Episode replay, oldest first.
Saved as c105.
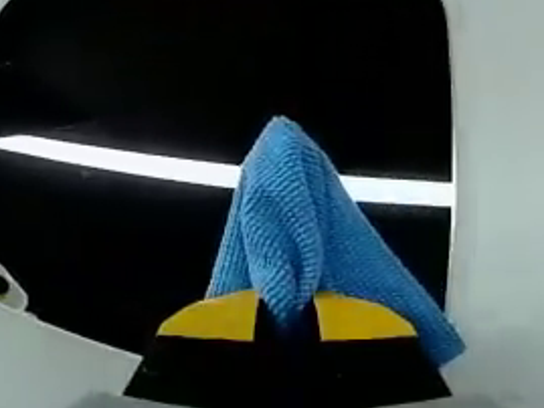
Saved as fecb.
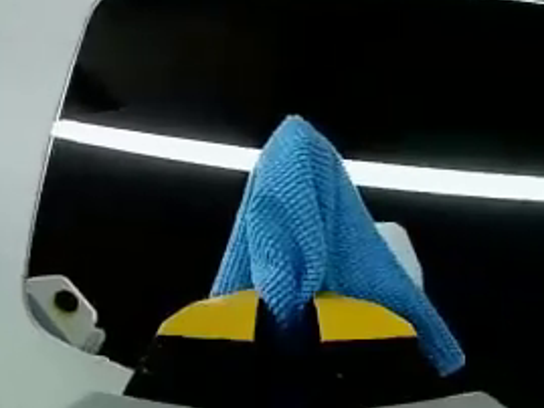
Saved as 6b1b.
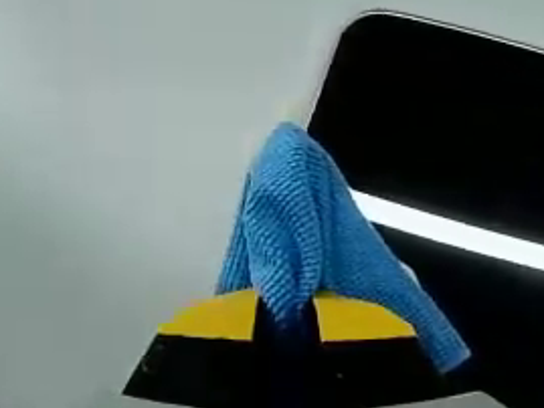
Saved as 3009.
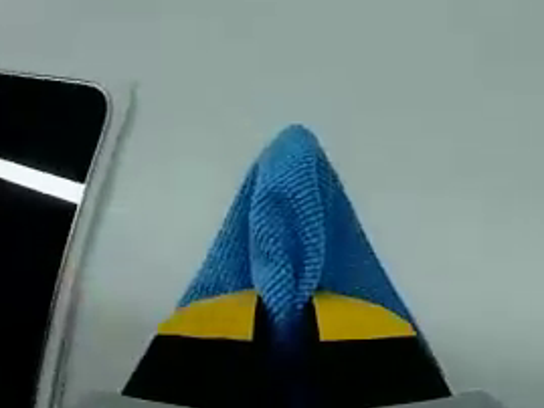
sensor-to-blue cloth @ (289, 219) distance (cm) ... 10.7
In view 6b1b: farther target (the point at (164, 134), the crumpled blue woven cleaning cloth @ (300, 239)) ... point at (164, 134)
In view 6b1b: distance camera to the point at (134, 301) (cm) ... 15.5
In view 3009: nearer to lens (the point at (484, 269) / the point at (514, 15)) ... point at (484, 269)
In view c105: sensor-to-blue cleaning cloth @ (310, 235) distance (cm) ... 10.8
